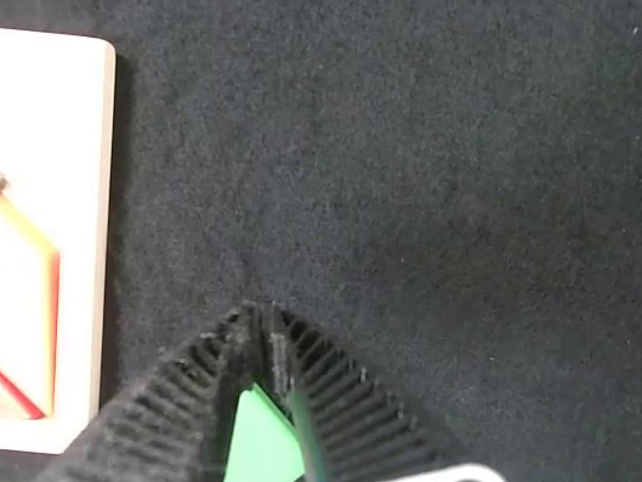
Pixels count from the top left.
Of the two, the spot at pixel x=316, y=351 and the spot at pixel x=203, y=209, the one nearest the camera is the spot at pixel x=316, y=351.
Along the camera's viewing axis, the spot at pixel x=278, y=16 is 0.16m out.
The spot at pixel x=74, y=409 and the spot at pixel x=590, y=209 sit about 0.17m from each other.
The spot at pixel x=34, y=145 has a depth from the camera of 0.16m.
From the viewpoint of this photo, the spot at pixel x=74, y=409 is 0.16m away.
